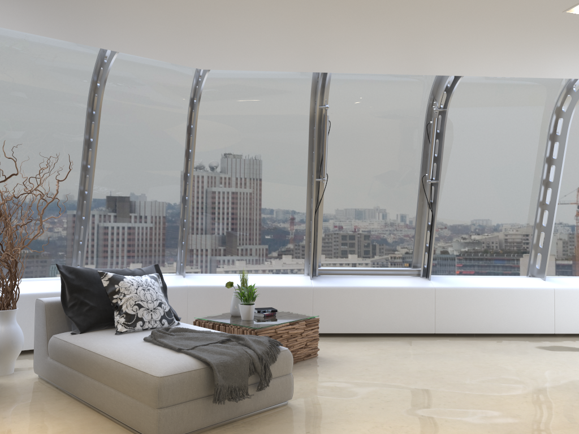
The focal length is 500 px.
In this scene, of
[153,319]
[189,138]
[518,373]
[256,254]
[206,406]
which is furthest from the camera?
[256,254]

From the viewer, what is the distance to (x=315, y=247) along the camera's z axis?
260 inches

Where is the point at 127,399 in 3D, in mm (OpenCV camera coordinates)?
(-1034, 1168, 3202)

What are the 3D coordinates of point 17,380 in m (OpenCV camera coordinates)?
(-2.32, 1.40, 4.28)

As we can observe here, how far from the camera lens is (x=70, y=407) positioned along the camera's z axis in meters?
3.63

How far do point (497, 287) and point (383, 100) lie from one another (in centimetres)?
277

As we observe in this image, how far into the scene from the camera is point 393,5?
11.7 ft

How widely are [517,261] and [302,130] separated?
3.44 m

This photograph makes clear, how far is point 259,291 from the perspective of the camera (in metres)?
6.19

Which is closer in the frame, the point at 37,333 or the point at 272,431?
the point at 272,431

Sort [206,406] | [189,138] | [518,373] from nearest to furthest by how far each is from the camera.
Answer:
[206,406], [518,373], [189,138]

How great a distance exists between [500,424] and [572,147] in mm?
4437

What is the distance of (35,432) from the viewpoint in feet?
10.4

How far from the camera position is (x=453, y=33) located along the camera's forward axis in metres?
4.03

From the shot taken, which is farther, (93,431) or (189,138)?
(189,138)

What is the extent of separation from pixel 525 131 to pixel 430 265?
6.85 feet

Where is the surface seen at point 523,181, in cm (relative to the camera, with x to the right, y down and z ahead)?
(306, -46, 656)

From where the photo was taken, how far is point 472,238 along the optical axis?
6.72 m

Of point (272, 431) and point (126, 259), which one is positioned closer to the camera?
point (272, 431)

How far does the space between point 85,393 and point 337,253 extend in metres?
3.81

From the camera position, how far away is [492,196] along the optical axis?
6.59 metres

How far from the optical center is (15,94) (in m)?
5.09

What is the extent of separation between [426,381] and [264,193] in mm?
3107
